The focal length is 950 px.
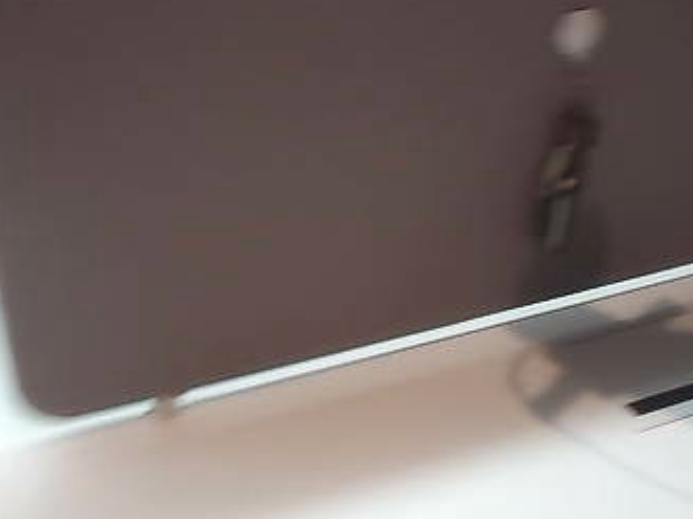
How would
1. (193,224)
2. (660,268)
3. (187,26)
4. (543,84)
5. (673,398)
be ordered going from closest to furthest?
(187,26) < (193,224) < (543,84) < (673,398) < (660,268)

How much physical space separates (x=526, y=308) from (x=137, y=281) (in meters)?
0.350

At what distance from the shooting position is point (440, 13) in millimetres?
610

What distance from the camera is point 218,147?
58.8 cm

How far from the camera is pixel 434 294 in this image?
2.413 ft

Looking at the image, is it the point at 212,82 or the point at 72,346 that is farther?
the point at 72,346

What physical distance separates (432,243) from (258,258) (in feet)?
0.457

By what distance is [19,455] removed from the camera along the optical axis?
25.56 inches

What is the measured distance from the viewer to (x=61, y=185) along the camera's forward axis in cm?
55.7

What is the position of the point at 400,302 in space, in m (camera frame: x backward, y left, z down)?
(-0.725, -0.042, 0.033)

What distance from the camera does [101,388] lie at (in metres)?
0.647

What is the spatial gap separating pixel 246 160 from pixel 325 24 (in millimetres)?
97

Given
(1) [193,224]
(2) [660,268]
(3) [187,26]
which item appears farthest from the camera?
(2) [660,268]

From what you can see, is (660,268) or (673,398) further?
(660,268)

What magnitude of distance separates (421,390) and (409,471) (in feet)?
0.296

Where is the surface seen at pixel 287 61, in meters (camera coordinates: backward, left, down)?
(-0.578, 0.036, -0.120)

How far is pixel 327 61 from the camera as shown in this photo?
59.0cm

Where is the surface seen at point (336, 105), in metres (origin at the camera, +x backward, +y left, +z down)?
(-0.609, 0.007, -0.098)

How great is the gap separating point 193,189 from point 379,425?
0.226 metres

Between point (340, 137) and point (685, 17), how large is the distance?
0.280 metres

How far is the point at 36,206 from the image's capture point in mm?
556

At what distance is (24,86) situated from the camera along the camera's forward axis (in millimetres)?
517

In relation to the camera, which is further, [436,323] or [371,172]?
[436,323]
